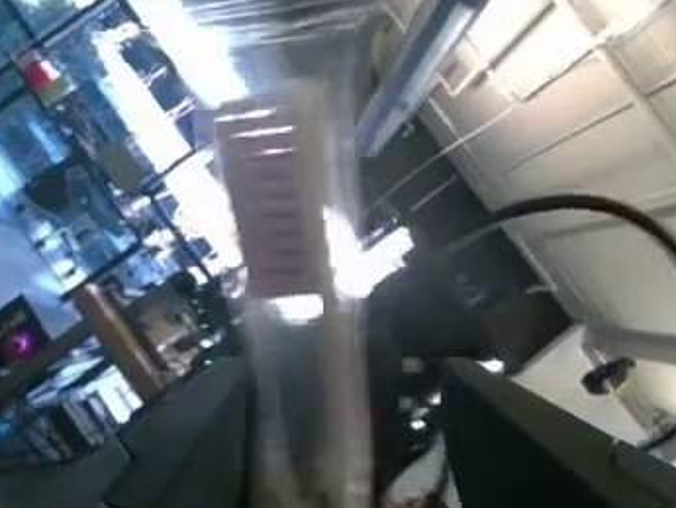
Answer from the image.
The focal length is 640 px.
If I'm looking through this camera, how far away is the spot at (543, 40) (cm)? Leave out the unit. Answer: 335.4
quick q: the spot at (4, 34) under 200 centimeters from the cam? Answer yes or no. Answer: no
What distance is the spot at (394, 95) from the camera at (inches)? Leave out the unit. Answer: 126.9
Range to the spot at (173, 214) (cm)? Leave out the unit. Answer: 443.4
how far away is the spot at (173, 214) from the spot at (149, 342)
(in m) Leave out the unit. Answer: 2.506
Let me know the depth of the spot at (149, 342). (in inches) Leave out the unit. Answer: 80.9
